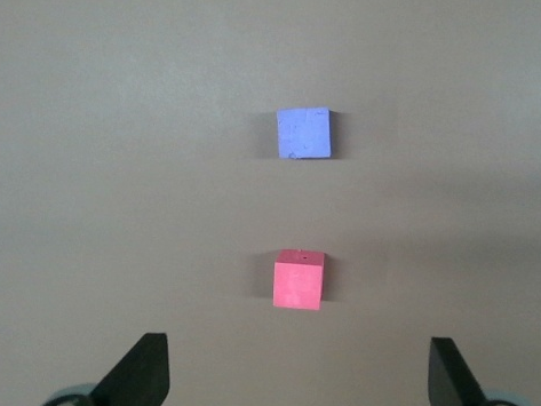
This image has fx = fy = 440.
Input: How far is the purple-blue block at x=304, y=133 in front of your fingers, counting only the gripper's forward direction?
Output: 0.375 m.
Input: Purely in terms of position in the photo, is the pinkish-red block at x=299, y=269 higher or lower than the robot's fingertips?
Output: Higher.
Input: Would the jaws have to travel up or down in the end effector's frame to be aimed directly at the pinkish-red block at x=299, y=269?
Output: Down.
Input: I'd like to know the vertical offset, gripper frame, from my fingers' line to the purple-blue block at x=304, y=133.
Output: Up 0.103 m.
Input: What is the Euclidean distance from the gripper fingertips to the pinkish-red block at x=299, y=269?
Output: 0.392 m.
